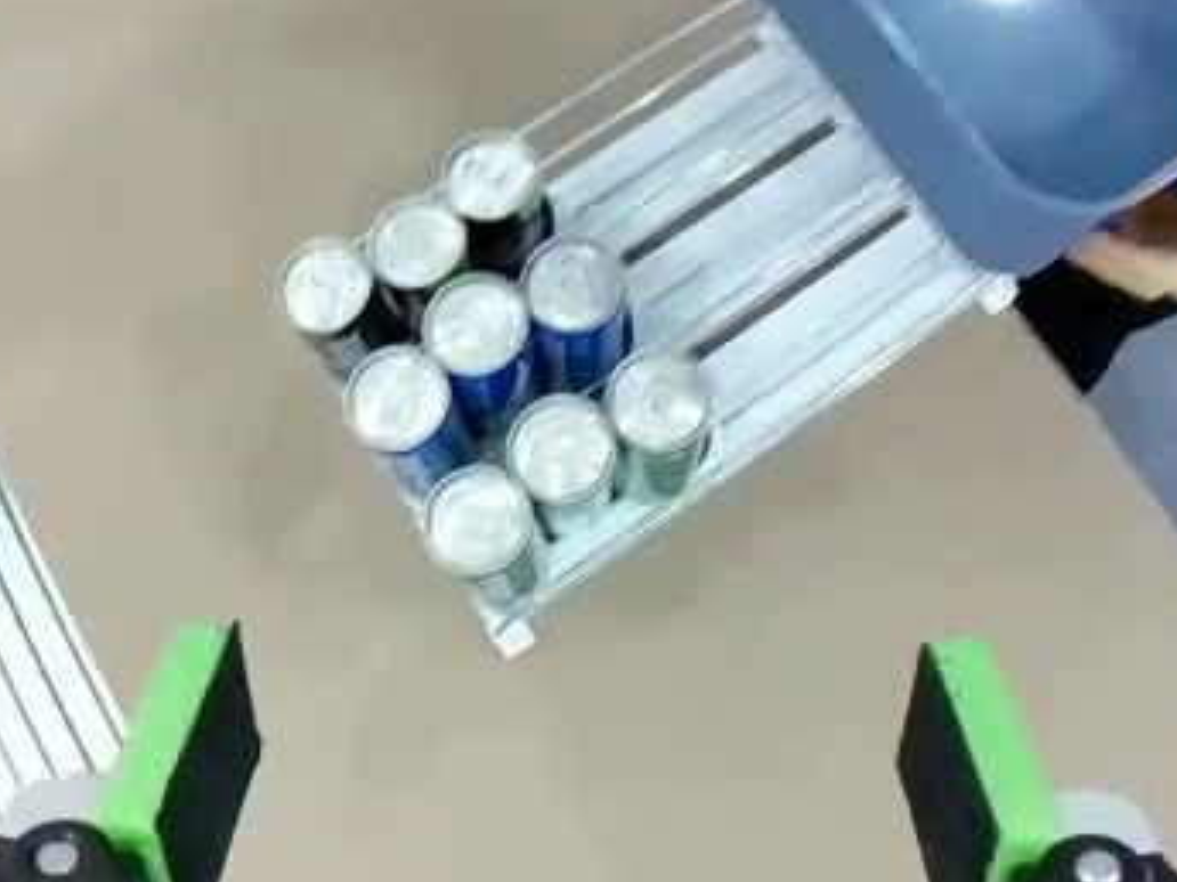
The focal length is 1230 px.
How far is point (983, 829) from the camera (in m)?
0.104
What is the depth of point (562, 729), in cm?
67.4
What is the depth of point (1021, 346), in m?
0.728
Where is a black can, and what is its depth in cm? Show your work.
Position in the image: (487, 176)
Endpoints: (464, 220), (546, 183)
Span in pixels = √((546 − 464)² + (220 − 183)²) = 90 px
True span ≈ 4.8 cm
Distance from the camera = focal length × true span ÷ span in pixels = 1230 × 4.8 ÷ 90 = 65.6 cm
